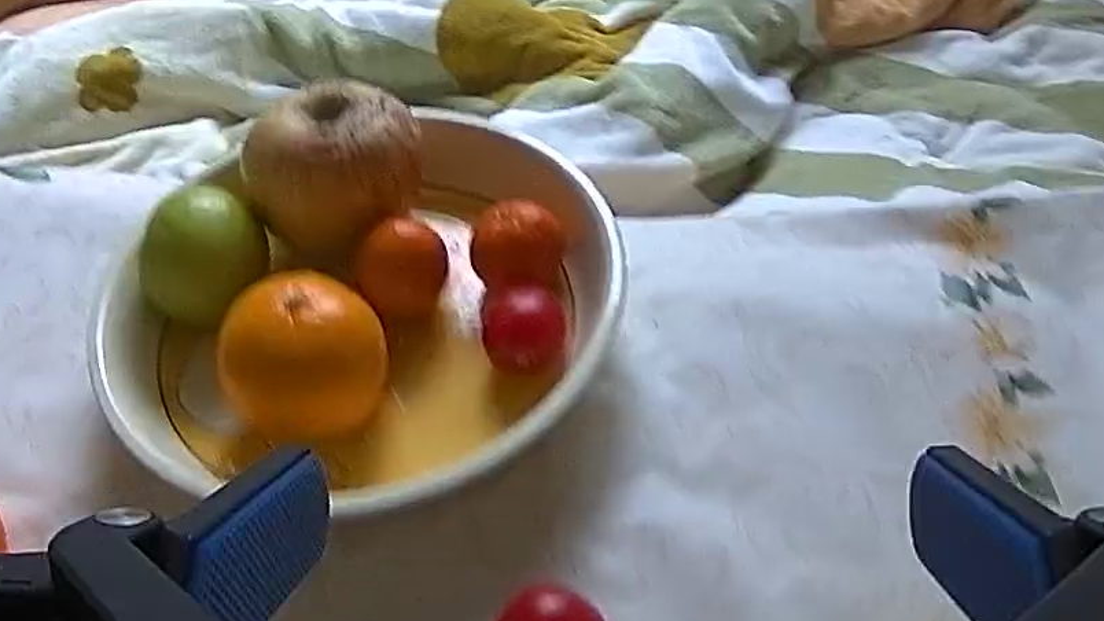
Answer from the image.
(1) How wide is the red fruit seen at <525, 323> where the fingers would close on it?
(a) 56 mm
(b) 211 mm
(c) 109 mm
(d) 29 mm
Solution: d
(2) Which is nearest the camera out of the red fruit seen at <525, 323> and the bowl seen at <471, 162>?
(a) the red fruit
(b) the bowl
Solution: a
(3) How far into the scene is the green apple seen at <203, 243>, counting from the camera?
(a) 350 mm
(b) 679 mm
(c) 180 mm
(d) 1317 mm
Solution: a
